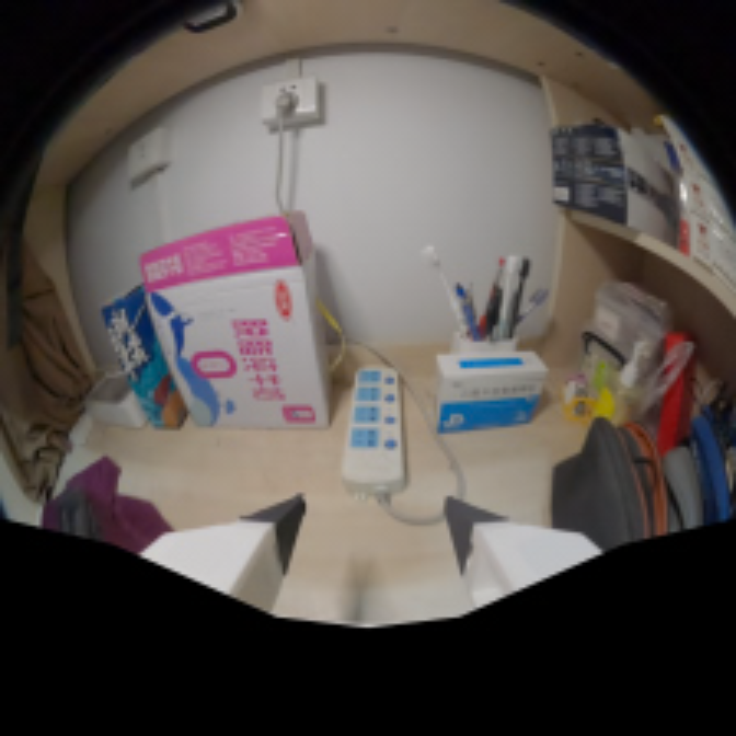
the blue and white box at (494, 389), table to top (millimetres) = 100
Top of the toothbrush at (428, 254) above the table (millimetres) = 231
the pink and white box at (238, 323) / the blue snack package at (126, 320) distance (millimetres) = 187
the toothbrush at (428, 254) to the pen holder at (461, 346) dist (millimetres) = 137
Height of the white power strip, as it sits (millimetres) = 38
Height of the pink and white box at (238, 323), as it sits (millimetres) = 273
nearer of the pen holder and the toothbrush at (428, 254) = toothbrush
